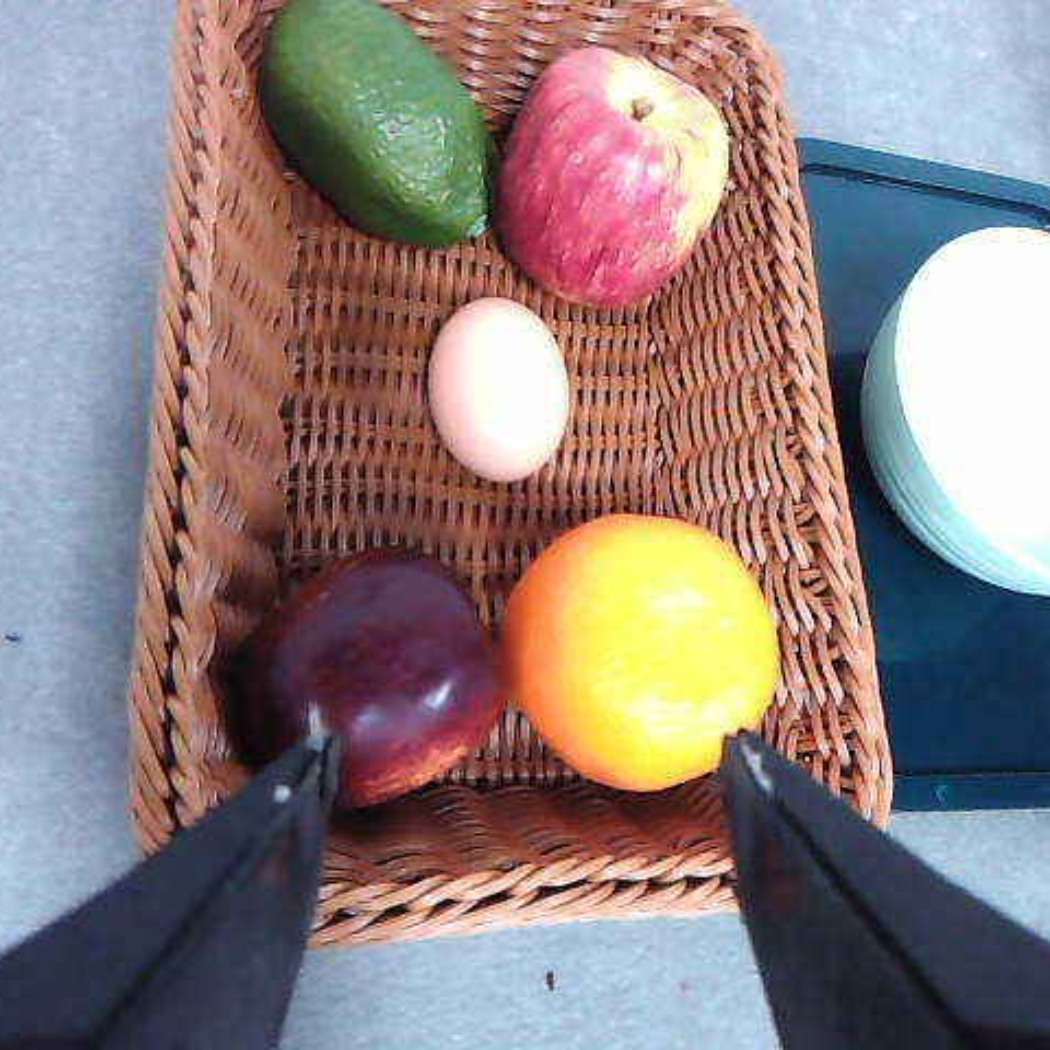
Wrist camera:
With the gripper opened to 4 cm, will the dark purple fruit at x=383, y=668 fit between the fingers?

No.

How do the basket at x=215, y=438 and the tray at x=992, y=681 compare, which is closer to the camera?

The basket.

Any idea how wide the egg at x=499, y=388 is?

4 cm.

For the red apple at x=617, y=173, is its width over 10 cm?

No.

